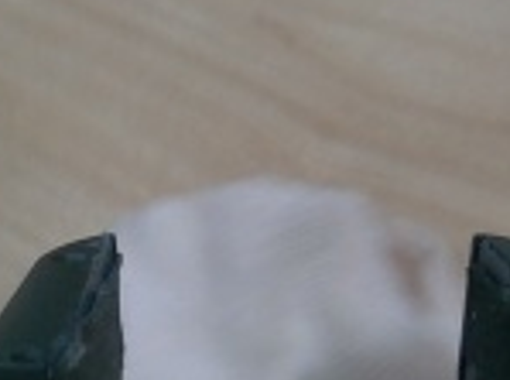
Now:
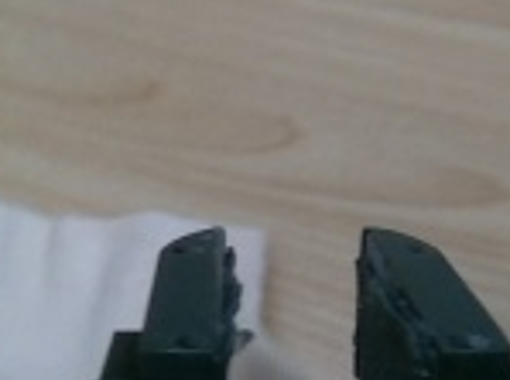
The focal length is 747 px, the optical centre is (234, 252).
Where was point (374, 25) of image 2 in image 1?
out of view
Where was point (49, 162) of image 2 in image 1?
[472, 190]
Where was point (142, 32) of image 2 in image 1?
out of view
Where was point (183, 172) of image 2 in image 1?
out of view
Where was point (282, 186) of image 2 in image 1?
out of view
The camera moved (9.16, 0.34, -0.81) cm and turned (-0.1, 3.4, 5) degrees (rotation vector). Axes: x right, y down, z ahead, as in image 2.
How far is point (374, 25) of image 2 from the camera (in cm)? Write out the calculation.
In image 1: out of view, so can't triangulate
Depth by eye ≈ 19.7 cm
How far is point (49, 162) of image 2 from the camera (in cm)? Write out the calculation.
In image 1: (472, 190)
Lens distortion: small
Corrected for the turn = (472, 190) rotated by (0.1, -3.4, -5) degrees = (418, 171)
Shift in x = 418 - 49 = 369 px
Pixels from centre = 418 - 234 = 184 px
Depth = (focal length × move right - pixels from centre × move ahead) / shift = (747 × 9.16 - 184 × (-0.81)) / 369 = (6842.52 - (-149.04)) / 369 = 6991.56 / 369 = 18.9 cm
